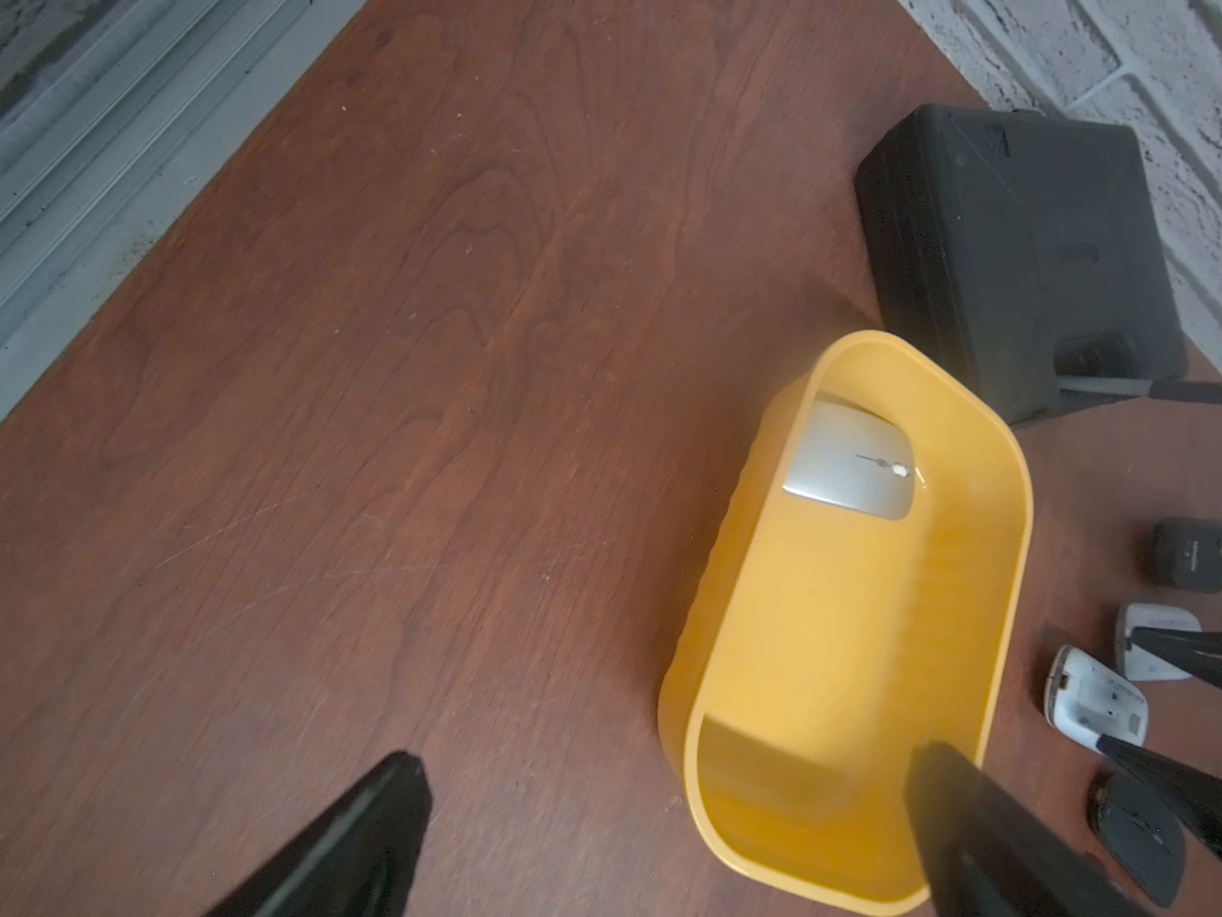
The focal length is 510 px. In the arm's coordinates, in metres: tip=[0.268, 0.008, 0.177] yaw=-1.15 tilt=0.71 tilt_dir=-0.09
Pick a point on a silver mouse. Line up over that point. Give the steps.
Silver mouse: pixel (848, 468)
Where the gripper would land: (537, 628)
Error right in the image ≈ 0.168 m
Error up in the image ≈ 0.079 m
Image right, in the arm's axes = (cos(yaw), sin(yaw)) = (cos(-1.15), sin(-1.15)) = (0.408, -0.913)
Image up, in the arm's axes = (-sin(yaw), cos(yaw)) = (0.913, 0.408)
Move = error right · image right + error up · image up = 0.168 · (0.408, -0.913) + 0.079 · (0.913, 0.408) = (0.141, -0.121) m
New position = tip + move = (0.268, 0.008) + (0.141, -0.121) = (0.409, -0.113) m
Distance to move = √(0.141² + (-0.121)²) = 0.186 m
Already lined up (within 0.02 m)? 0.186 ≥ 0.02, so no
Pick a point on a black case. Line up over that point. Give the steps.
Black case: pixel (1023, 253)
Where the gripper would land: (537, 628)
Error right in the image ≈ 0.286 m
Error up in the image ≈ 0.211 m
Image right, in the arm's axes = (cos(yaw), sin(yaw)) = (cos(-1.15), sin(-1.15)) = (0.408, -0.913)
Image up, in the arm's axes = (-sin(yaw), cos(yaw)) = (0.913, 0.408)
Move = error right · image right + error up · image up = 0.286 · (0.408, -0.913) + 0.211 · (0.913, 0.408) = (0.309, -0.175) m
New position = tip + move = (0.268, 0.008) + (0.309, -0.175) = (0.577, -0.167) m
Distance to move = √(0.309² + (-0.175)²) = 0.355 m
Already lined up (within 0.02 m)? 0.355 ≥ 0.02, so no
